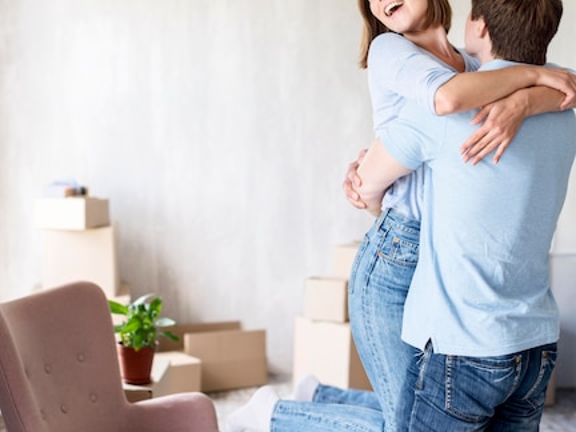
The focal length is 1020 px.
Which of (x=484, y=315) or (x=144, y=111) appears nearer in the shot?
(x=484, y=315)

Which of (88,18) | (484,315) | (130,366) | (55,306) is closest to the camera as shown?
(484,315)

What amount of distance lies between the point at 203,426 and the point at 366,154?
113 centimetres

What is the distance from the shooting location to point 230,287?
209 inches

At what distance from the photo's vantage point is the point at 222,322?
5.27m

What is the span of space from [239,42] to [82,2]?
0.80 metres

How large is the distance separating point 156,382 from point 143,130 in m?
1.88

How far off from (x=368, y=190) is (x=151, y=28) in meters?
3.15

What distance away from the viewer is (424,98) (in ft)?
6.08

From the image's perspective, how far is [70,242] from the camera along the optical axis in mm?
4608

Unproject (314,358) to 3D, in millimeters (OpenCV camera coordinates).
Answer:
(125, 680, 4909)

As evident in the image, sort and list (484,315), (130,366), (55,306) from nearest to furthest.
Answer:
(484,315) → (55,306) → (130,366)

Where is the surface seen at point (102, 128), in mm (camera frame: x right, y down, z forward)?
(-924, -434, 5083)

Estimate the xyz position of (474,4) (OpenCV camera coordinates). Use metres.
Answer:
(0.35, -0.40, 1.93)

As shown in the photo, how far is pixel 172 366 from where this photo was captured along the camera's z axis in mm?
4690

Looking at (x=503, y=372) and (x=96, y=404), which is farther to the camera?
(x=96, y=404)

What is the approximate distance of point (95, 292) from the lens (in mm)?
3056

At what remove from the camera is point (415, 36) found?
227 centimetres

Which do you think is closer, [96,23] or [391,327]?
[391,327]

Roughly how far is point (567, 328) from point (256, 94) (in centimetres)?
197

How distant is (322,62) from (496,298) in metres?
3.51

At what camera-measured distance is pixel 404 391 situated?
2005 mm

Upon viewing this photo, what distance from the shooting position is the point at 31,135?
5002mm
